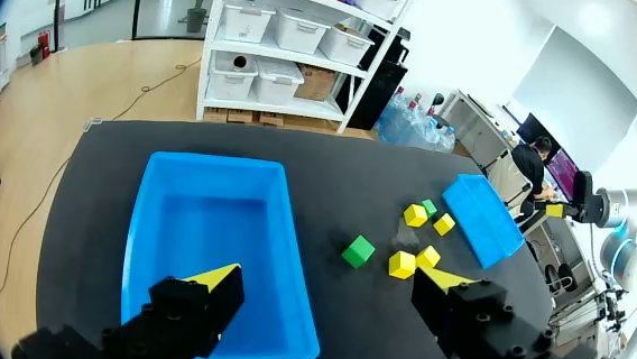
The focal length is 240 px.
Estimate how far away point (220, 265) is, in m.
0.24
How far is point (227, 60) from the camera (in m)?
1.18
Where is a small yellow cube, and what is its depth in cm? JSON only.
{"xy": [444, 224], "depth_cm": 42.8}
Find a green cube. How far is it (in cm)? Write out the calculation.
Position in the image: (359, 250)
Opposite edges: (348, 262), (368, 242)
Size in pixels = sqrt((368 - 348)**2 + (262 - 242)**2) = 28 px
True size ~ 3.9 cm
Depth = focal length * true size / size in pixels = 240 * 3.9 / 28 = 33.4 cm
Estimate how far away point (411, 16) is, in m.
1.61
